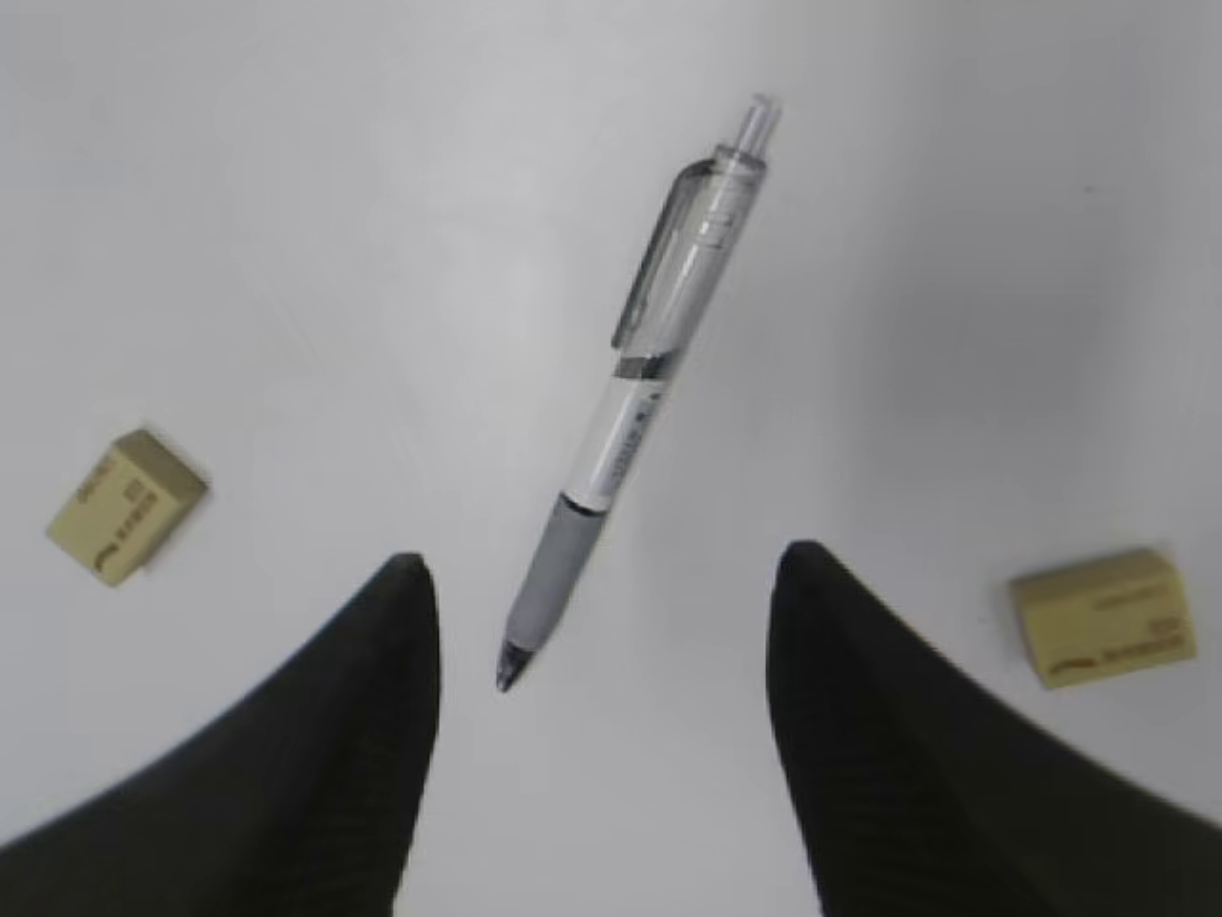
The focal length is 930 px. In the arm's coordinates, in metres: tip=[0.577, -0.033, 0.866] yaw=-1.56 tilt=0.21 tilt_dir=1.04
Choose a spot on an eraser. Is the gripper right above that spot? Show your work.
Eraser: at (142, 488)
Going straight down, the gripper lands at: (670, 409)
Gap right in the picture ≈ -0.121 m
Gap up in the picture ≈ -0.022 m
Picture right, in the arm's axes = (cos(yaw), sin(yaw)) = (cos(-1.56), sin(-1.56)) = (0.011, -1.000)
Picture up, in the arm's axes = (-sin(yaw), cos(yaw)) = (1.000, 0.011)
Move = gap right · picture right + gap up · picture up = -0.121 · (0.011, -1.000) + (-0.022) · (1.000, 0.011) = (-0.023, 0.121) m
New position = tip + move = (0.577, -0.033) + (-0.023, 0.121) = (0.554, 0.088) m
Distance to move = √((-0.023)² + 0.121²) = 0.123 m
Lined up (within 0.02 m)? 0.123 ≥ 0.02, so no
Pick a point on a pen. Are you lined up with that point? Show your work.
Pen: at (711, 199)
Going straight down, the gripper lands at: (670, 409)
Gap right in the picture ≈ 0.006 m
Gap up in the picture ≈ 0.045 m
Picture right, in the arm's axes = (cos(yaw), sin(yaw)) = (cos(-1.56), sin(-1.56)) = (0.011, -1.000)
Picture up, in the arm's axes = (-sin(yaw), cos(yaw)) = (1.000, 0.011)
Move = gap right · picture right + gap up · picture up = 0.006 · (0.011, -1.000) + 0.045 · (1.000, 0.011) = (0.045, -0.006) m
New position = tip + move = (0.577, -0.033) + (0.045, -0.006) = (0.622, -0.039) m
Distance to move = √(0.045² + (-0.006)²) = 0.045 m
Lined up (within 0.02 m)? 0.045 ≥ 0.02, so no
